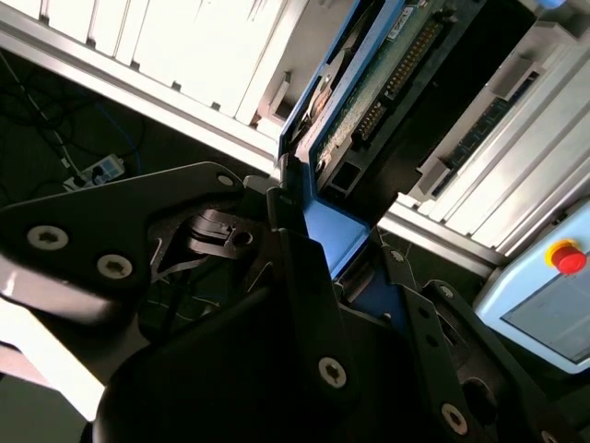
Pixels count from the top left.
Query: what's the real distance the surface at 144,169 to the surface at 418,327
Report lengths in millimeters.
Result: 1345 millimeters
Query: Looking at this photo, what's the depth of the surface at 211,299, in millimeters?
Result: 1567 millimeters
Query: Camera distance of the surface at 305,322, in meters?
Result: 0.073 meters
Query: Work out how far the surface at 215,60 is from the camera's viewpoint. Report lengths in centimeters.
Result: 33.1 centimeters
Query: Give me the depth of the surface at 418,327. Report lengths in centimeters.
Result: 9.0 centimeters
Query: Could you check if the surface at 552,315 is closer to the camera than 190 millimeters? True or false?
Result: false
